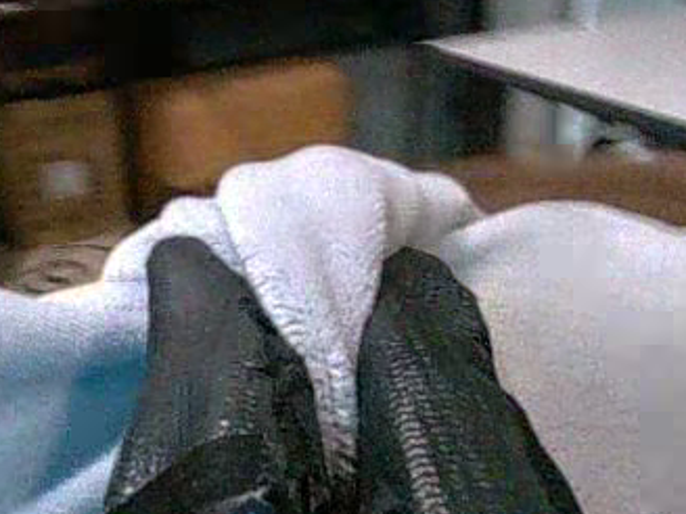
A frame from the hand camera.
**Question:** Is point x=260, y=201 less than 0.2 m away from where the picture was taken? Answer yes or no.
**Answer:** yes

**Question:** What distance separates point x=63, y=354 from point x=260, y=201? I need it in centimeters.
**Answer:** about 2.7 cm

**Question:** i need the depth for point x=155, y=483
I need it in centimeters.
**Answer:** about 6.1 cm

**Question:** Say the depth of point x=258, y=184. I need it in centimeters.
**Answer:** about 9.6 cm

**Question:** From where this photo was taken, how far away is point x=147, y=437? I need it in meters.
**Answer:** about 0.064 m

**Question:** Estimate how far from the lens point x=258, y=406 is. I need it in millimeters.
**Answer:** about 64 mm

